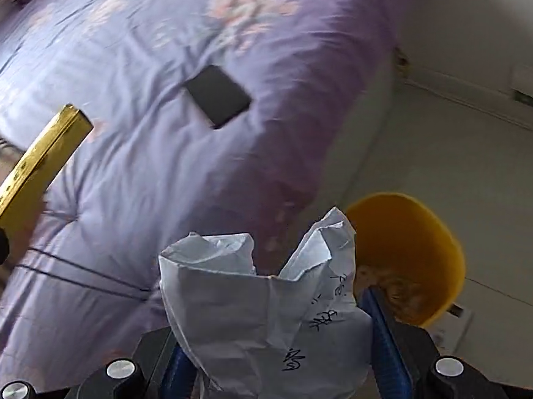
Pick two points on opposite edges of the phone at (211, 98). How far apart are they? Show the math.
Actual size ≈ 7.4 cm
Endpoints: (199, 108), (234, 81)
Size in pixels = √((234 − 199)² + (108 − 81)²) = 44 px
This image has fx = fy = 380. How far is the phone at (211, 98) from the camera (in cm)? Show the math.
Depth = focal length × actual size / size in pixels = 380 × 7.4 / 44 = 63.9 cm
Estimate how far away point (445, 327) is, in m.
0.648
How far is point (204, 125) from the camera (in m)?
0.568
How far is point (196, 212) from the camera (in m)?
0.486
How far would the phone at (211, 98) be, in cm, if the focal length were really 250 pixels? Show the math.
Depth = focal length × actual size / size in pixels = 250 × 7.4 / 44 = 42.0 cm
